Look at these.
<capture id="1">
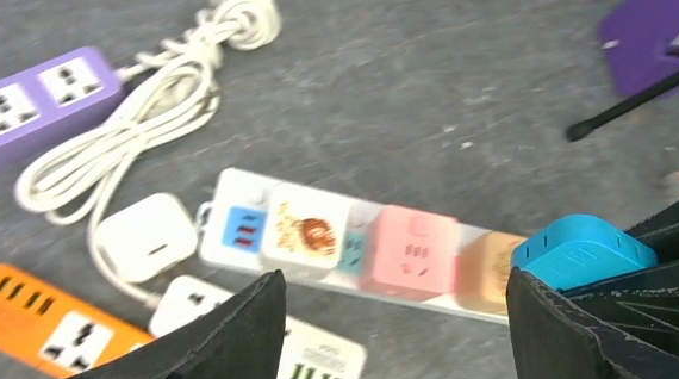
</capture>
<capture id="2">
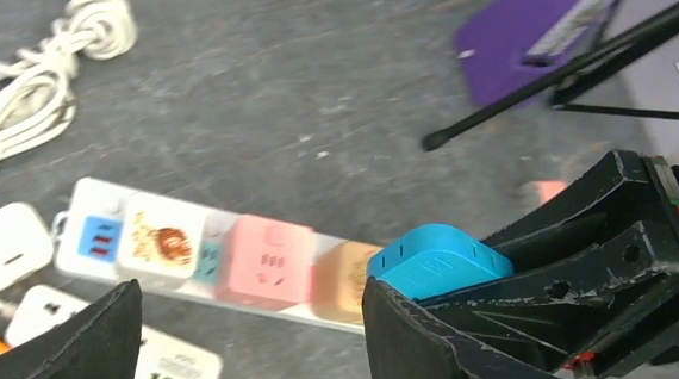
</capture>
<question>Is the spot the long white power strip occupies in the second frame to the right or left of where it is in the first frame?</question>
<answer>left</answer>
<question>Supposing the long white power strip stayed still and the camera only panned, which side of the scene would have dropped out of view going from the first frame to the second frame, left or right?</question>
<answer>left</answer>
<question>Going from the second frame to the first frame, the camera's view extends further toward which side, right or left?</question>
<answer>left</answer>
